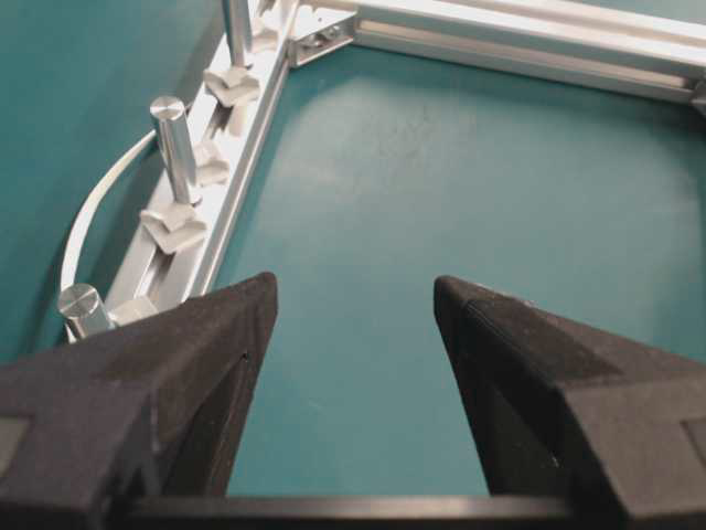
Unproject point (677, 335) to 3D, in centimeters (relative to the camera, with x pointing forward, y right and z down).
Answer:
(30.0, 14.4, 3.2)

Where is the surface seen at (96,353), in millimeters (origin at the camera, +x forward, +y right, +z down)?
(97, -34, 13)

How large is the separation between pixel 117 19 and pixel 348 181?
0.546ft

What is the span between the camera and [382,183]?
0.34 meters

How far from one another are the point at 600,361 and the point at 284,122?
0.28 meters

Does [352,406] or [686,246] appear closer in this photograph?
[352,406]

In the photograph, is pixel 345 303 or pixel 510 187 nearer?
pixel 345 303

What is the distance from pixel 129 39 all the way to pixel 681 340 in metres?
0.31

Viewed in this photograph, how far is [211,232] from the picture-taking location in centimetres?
28.0

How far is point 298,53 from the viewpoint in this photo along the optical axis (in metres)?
0.36

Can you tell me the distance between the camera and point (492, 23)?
356 mm

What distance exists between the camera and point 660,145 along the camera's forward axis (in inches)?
14.06

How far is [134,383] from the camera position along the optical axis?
0.09 metres

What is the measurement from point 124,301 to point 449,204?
15.5cm

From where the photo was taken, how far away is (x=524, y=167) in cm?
34.5

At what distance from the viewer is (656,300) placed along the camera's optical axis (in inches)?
12.13

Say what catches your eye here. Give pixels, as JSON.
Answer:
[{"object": "white flat cable", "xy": [88, 215]}]

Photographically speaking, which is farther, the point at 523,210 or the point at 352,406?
the point at 523,210
